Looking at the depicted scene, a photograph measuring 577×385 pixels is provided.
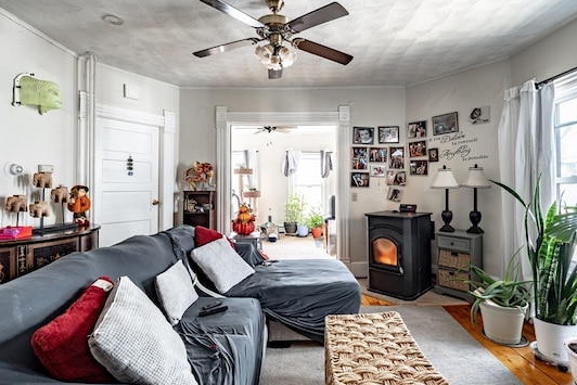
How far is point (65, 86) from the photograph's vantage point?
324cm

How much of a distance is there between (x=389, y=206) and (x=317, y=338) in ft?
8.28

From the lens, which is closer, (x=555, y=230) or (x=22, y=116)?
(x=555, y=230)

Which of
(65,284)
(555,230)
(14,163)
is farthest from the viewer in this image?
(14,163)

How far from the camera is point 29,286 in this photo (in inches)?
43.5

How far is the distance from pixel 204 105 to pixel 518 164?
368cm

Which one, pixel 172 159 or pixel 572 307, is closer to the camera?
pixel 572 307

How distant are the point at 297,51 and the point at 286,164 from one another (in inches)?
189

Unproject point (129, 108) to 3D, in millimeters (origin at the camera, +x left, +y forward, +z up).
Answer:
(1931, 3852, 1011)

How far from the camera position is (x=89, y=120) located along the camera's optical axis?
134 inches

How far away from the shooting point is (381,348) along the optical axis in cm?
154

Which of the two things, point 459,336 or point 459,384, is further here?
point 459,336

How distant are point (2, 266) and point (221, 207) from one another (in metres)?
2.46

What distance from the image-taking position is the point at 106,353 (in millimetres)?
945

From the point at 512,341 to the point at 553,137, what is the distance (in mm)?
1730

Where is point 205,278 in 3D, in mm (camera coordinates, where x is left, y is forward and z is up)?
(625, 2357, -644)

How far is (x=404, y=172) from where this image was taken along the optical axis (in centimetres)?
431

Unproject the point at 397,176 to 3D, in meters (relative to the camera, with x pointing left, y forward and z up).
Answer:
(-1.48, 4.33, 0.22)

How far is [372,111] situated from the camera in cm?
439

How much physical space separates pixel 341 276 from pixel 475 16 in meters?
2.38

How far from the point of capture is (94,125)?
346 centimetres

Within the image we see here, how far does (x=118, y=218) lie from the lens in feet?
12.4

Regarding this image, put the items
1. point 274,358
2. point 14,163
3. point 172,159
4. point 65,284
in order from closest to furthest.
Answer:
point 65,284, point 274,358, point 14,163, point 172,159
